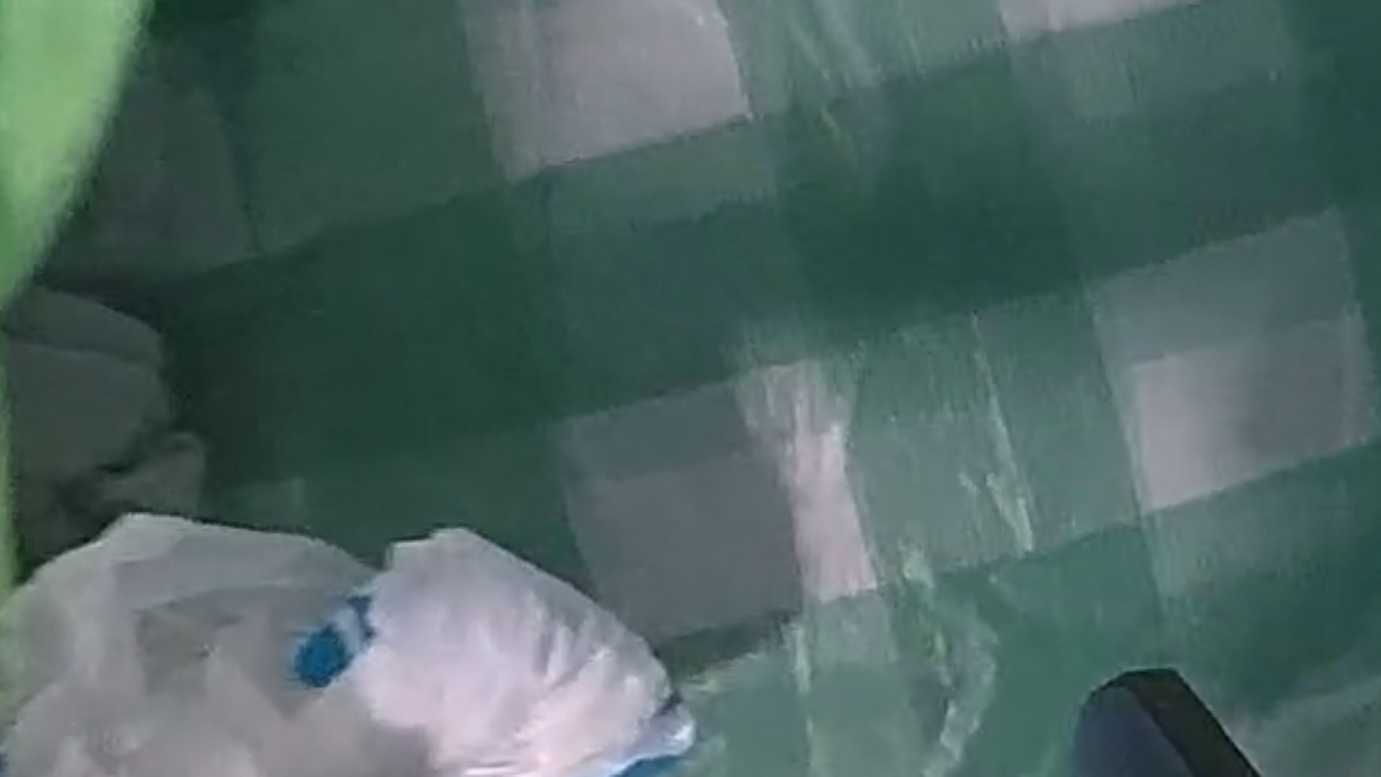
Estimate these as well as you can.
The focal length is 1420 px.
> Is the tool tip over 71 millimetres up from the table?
nope
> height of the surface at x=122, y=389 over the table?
Its height is 19 millimetres.
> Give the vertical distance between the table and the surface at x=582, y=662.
Its height is 37 millimetres.
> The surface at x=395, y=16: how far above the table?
Its height is 0 millimetres.
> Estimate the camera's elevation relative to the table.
The camera is at 174 millimetres.
